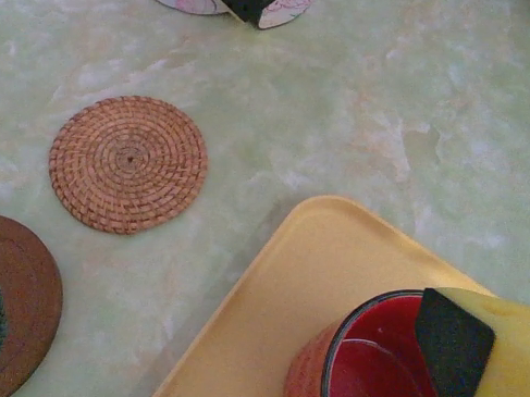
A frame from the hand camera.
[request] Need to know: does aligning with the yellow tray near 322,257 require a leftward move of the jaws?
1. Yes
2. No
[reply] 2. No
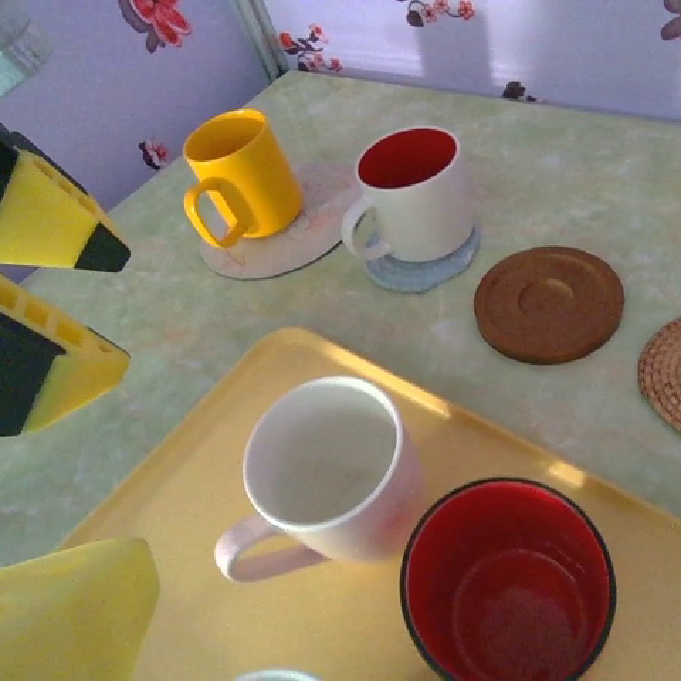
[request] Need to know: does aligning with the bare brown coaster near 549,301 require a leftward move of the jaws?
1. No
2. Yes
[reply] 1. No
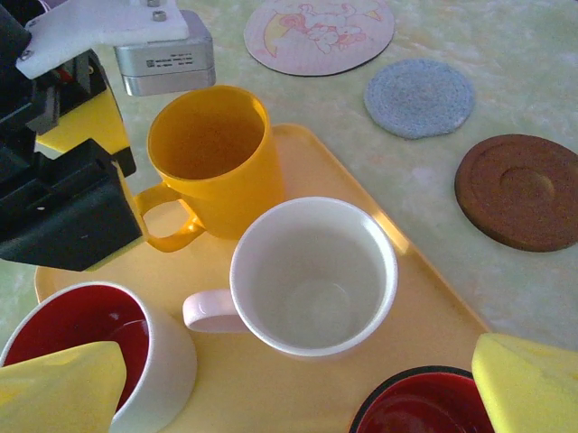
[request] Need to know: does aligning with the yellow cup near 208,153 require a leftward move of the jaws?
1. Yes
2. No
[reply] 1. Yes
